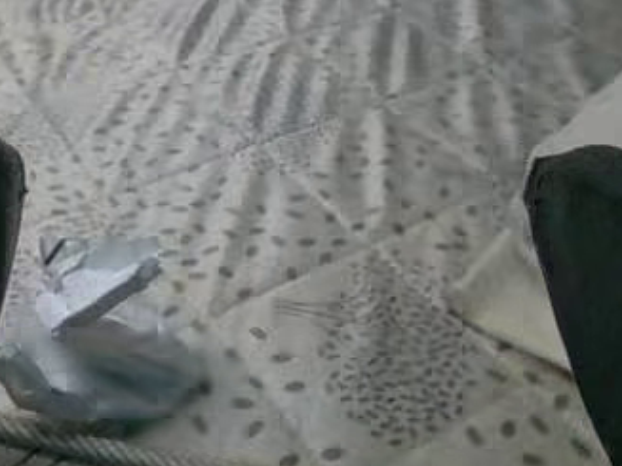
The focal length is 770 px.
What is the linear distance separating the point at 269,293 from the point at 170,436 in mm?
88

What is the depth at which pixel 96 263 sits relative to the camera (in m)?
0.302

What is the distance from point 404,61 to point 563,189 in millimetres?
467

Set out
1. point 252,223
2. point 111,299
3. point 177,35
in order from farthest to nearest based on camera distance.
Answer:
point 177,35 → point 252,223 → point 111,299

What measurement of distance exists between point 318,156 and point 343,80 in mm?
90

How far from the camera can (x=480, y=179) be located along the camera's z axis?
1.507 feet

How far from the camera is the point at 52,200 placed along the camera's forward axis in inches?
16.25

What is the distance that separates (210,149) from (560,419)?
233mm

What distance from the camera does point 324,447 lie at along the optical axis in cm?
32.2

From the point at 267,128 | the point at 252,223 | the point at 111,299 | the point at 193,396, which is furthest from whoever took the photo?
the point at 267,128

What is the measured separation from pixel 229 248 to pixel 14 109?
0.613 feet

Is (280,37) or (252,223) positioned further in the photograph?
(280,37)

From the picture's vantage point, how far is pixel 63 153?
444 millimetres

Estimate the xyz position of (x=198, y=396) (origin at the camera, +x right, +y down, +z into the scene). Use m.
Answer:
(-0.048, 0.068, 0.332)

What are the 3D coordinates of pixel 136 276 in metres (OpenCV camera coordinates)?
(-0.065, 0.017, 0.287)

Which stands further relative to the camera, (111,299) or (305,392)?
(305,392)

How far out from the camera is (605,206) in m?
0.089

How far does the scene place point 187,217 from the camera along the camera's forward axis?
412 mm

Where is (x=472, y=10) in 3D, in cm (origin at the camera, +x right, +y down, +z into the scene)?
(12.8, -17.7, 62.0)

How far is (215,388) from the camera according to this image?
335mm

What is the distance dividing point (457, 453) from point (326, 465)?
5.3 cm

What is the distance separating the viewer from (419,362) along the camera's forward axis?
1.169ft
